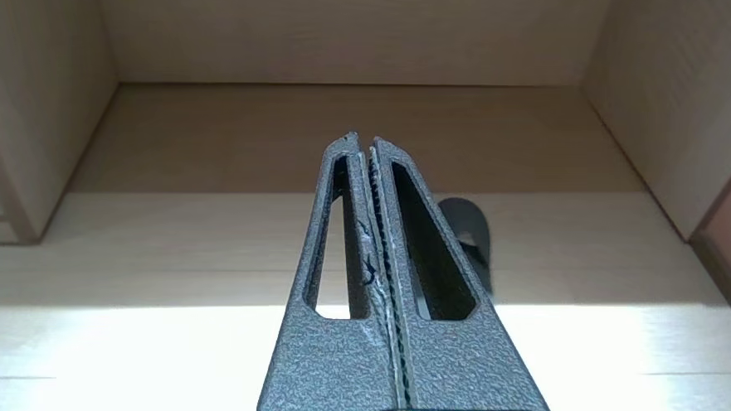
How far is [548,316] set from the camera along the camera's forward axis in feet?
2.958

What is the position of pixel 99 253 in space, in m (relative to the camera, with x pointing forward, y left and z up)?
(0.919, 0.471, -0.084)

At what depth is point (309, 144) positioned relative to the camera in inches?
45.66

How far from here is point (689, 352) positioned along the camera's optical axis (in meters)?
0.873

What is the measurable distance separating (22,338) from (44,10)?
0.564 meters

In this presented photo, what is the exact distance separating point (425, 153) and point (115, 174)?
0.644 metres

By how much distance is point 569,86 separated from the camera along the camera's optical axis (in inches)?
54.32

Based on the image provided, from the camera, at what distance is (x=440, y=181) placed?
1104mm

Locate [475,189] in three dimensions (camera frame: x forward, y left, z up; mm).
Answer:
(1099, -219, 34)

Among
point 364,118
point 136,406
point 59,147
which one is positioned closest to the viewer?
point 136,406

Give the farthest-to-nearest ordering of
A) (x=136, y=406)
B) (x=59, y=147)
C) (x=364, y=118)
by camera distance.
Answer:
(x=364, y=118) > (x=59, y=147) > (x=136, y=406)

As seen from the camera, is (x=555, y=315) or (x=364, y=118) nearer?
(x=555, y=315)

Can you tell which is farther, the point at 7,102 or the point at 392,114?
the point at 392,114

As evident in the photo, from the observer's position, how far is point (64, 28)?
974mm

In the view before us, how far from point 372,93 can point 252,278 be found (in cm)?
60.7

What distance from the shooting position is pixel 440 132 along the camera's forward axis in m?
1.218

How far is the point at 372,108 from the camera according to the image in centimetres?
127.0

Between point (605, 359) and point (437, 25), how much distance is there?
78.4cm

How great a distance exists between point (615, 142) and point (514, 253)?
44.2 centimetres

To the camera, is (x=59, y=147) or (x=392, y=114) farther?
(x=392, y=114)

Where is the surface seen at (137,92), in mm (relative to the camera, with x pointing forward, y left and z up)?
(1257, 558, 277)

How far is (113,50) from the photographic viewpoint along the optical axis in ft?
3.991

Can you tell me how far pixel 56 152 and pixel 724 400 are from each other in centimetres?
116.9
